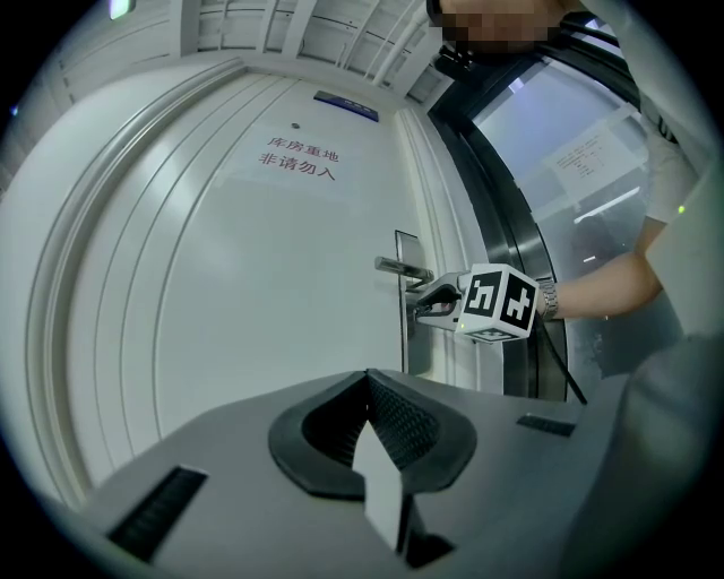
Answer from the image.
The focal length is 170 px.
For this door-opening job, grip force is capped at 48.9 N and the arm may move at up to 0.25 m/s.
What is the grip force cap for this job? The grip force is capped at 48.9 N.
Compute the depth of the metal lever handle at (399, 268) in camera coordinates. Report lengths in centimeters. 28.7 cm
The surface at (321, 218) and the plain white panelled door at (282, 283): which is further from the camera? the surface at (321, 218)
the depth at the surface at (261, 209) in centimeters? 28.0 cm
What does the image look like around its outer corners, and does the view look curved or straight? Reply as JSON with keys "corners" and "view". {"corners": "dark", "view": "curved"}
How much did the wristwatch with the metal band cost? Can't tell from the photo
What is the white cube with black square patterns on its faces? A fiducial marker cube
What's the camera's distance to the surface at (246, 308) in centimeters? 23.3 cm
